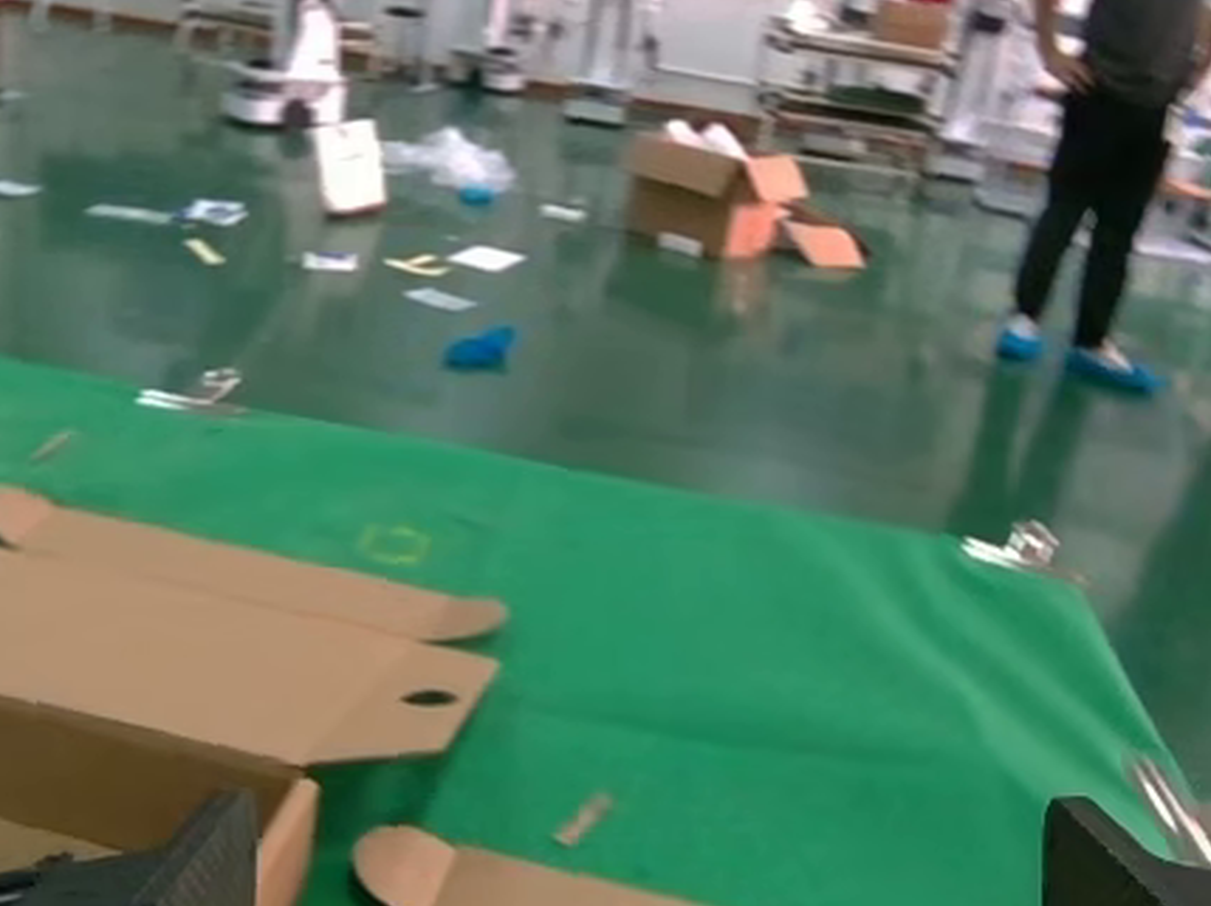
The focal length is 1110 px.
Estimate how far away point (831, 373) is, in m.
3.353
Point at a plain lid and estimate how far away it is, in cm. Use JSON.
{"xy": [204, 667], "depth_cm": 48.1}
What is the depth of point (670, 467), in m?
2.608
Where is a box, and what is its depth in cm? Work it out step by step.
Location: (707, 201)
Endpoints: (631, 186), (781, 213)
Size in the image = √((781 − 631)² + (213 − 186)²) = 152 px
True size ≈ 61.3 cm
Distance from the camera = focal length × true size ÷ size in the image = 1110 × 61.3 ÷ 152 = 447.7 cm
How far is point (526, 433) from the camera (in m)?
2.663
